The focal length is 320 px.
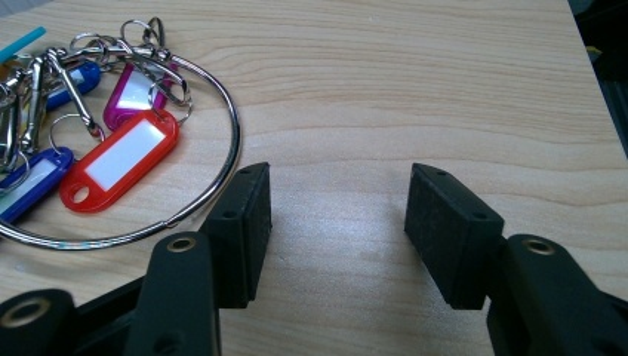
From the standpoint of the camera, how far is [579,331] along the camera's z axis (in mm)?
45

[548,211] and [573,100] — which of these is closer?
[548,211]

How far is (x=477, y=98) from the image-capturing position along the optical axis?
0.461ft

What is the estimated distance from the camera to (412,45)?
0.513 feet

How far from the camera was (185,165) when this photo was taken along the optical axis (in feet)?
0.400

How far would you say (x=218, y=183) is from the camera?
116 mm

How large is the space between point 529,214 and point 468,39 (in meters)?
0.093

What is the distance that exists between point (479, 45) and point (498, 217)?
4.88 inches

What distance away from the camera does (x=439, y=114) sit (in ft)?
0.445

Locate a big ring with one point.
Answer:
(215, 171)

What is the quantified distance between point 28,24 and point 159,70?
89mm

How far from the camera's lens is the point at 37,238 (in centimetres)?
10.3

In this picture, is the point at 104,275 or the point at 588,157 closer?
the point at 104,275

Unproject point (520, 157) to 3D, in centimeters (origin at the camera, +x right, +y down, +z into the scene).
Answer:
(8.2, -0.8, 12.6)

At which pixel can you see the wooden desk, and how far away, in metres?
(445, 89), 0.143 metres

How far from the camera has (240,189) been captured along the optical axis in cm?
8.1

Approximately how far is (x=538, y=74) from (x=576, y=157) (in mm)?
45

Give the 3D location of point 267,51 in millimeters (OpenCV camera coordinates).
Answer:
(-22, -60, 153)

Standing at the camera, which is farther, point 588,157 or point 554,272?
point 588,157
